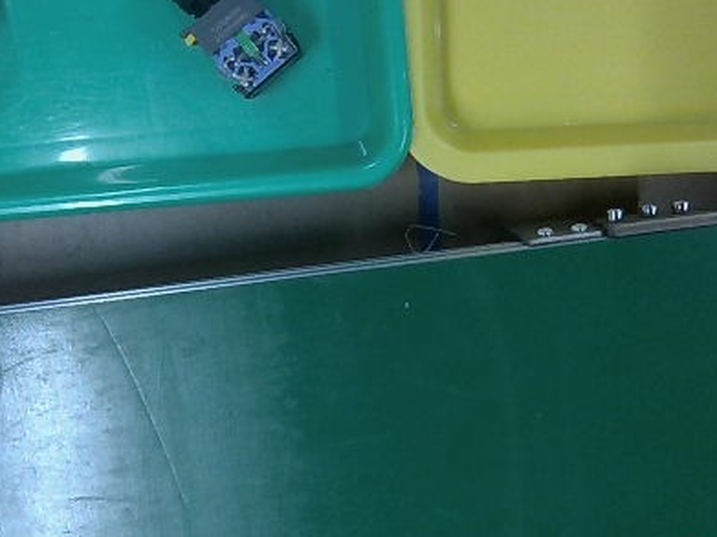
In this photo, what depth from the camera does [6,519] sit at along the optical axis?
393 mm

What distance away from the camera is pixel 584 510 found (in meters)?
0.384

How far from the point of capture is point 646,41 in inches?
16.19

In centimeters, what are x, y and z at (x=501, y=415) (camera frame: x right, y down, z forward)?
(6.5, 6.6, 37.8)

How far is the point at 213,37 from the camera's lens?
0.382m

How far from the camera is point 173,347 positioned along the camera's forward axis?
377mm

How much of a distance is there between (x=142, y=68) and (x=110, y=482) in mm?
198

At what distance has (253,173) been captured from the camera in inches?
15.94

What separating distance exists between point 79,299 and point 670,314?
0.262 m

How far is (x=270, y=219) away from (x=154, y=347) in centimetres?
9.4

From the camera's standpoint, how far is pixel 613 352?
0.372 meters

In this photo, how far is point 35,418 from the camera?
384mm

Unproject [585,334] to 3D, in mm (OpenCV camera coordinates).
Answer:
(100, 29, 371)

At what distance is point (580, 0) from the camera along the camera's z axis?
0.409 meters

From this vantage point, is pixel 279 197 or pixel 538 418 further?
pixel 279 197

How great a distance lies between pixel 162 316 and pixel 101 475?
8.2cm

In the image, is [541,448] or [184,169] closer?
[541,448]

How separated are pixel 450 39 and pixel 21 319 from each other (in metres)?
0.237

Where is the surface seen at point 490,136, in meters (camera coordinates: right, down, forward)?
(0.064, -0.064, 0.414)

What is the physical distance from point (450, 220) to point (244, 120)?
11.3 cm
